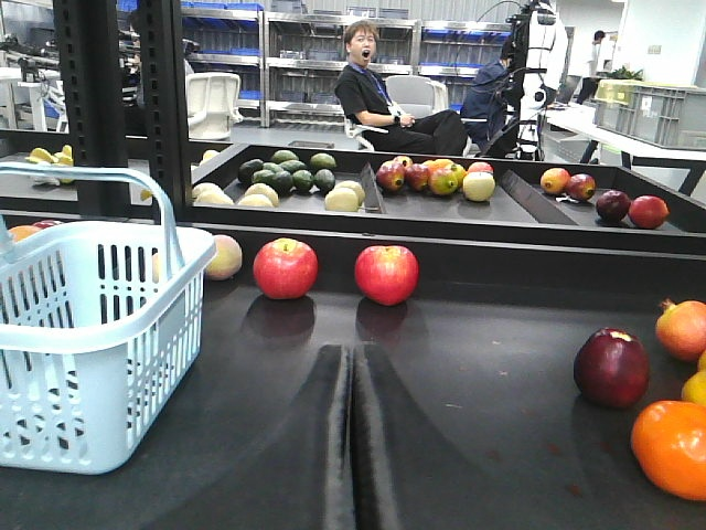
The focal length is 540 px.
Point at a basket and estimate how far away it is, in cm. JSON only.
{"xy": [114, 347], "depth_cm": 43.3}
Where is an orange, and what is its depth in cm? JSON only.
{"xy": [667, 438], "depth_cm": 48.1}
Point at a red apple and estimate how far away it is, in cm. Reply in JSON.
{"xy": [285, 265], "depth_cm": 79.8}
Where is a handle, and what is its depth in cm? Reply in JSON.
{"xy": [172, 264], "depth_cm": 53.0}
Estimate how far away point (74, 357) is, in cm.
41.8
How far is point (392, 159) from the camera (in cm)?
169.2
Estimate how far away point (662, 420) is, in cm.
49.7
